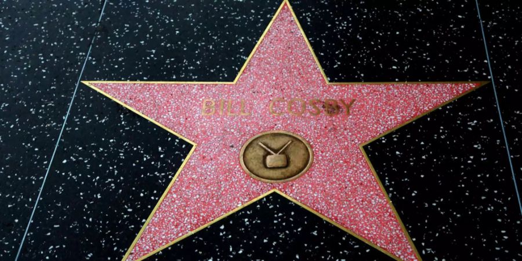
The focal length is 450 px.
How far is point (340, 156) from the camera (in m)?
0.901
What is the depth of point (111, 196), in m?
0.904
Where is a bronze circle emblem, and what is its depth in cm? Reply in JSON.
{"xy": [276, 156], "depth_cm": 90.0}
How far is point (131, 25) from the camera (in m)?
1.119
